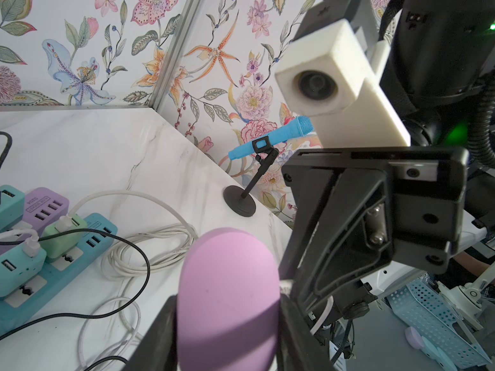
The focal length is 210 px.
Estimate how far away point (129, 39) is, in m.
0.602
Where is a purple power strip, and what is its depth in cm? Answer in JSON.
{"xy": [52, 206], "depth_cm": 31.5}
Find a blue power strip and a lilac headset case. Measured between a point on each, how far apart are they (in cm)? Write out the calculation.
Blue power strip: pixel (5, 314), depth ≈ 21.3 cm
Lilac headset case: pixel (229, 282), depth ≈ 7.0 cm
Offset in the image plane ≈ 23.9 cm
Depth offset = 21.3 - 7.0 = 14.3 cm
Distance = sqrt(offset in the image plane^2 + depth offset^2) = sqrt(23.9^2 + 14.3^2) = 27.9 cm
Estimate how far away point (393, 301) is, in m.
0.696
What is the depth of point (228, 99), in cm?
75.1
